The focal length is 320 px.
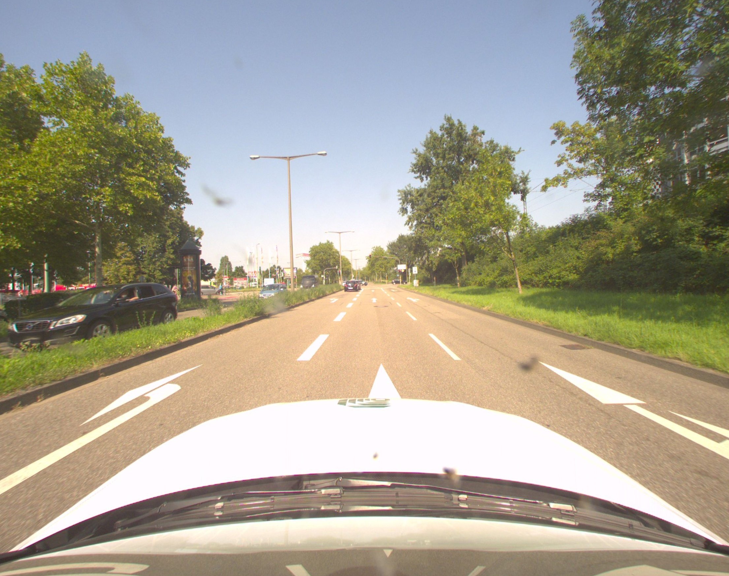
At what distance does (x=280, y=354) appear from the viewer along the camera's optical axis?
263 inches

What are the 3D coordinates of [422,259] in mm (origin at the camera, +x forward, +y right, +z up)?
(46782, 8478, 4100)

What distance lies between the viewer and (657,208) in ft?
27.5

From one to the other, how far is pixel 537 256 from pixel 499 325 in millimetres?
20439

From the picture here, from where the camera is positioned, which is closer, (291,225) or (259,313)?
(259,313)

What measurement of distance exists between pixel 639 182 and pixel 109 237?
25.1m

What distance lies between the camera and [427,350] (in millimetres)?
6827

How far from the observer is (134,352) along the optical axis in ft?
20.0

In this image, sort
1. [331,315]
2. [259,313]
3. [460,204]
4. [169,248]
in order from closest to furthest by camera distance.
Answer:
1. [259,313]
2. [331,315]
3. [460,204]
4. [169,248]

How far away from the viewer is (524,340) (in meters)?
7.70

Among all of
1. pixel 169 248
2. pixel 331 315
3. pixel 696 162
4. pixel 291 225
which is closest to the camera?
pixel 696 162

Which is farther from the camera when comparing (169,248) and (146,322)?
(169,248)

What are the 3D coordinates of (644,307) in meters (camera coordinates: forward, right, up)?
(9.98, 8.59, -0.58)

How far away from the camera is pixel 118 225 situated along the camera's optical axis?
738 inches

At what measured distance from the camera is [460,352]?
659 centimetres

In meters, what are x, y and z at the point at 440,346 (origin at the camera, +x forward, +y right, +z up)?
(7.12, 1.66, -1.28)

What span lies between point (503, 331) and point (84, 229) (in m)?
22.0

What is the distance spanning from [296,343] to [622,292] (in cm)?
1405

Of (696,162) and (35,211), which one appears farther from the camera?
(35,211)

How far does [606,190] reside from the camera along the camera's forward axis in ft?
66.4

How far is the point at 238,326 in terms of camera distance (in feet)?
33.6

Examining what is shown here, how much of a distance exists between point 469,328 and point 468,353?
340 centimetres

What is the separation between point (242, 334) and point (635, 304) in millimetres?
12444
